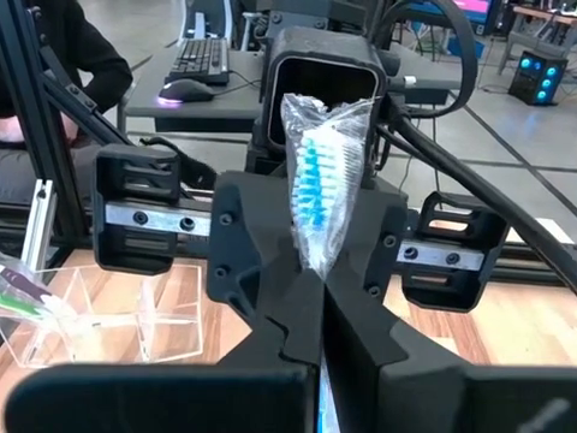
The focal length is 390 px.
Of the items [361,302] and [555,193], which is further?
[555,193]

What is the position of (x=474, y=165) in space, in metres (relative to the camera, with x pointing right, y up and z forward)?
(1.412, 0.389, 2.983)

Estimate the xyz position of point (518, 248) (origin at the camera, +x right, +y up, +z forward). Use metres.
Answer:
(0.346, -0.048, 0.589)

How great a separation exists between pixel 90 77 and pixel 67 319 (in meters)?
1.193

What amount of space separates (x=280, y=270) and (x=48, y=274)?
0.464 m

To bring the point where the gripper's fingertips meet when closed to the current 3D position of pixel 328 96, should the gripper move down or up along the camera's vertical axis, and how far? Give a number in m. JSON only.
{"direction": "up", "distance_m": 0.070}

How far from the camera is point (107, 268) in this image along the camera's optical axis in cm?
17.7

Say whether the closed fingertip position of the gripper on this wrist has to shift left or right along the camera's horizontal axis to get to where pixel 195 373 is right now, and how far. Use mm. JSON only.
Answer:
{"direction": "left", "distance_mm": 17}

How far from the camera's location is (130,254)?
0.181 metres

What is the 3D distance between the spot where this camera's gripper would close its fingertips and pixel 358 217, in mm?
47

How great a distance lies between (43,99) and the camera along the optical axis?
0.417m

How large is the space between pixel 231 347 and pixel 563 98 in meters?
5.525

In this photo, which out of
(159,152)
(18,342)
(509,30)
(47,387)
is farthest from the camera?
(509,30)

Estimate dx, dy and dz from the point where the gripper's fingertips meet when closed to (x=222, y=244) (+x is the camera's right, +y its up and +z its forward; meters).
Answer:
(-0.035, 0.008, 0.048)

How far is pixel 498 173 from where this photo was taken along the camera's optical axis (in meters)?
2.897

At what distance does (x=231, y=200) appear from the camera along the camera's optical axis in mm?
150

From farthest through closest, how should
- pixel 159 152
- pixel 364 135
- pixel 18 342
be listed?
pixel 18 342, pixel 159 152, pixel 364 135

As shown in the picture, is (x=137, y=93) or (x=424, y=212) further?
(x=137, y=93)

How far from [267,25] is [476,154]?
10.909ft

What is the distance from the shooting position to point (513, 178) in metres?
2.846

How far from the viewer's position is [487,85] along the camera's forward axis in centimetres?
472.1

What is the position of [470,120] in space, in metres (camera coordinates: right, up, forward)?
(1.765, 0.927, 3.801)

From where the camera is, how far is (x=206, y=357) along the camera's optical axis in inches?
16.11

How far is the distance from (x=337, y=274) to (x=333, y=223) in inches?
0.53

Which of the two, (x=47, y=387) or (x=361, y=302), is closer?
(x=47, y=387)

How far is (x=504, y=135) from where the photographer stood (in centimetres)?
355.8

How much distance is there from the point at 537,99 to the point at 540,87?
0.132m
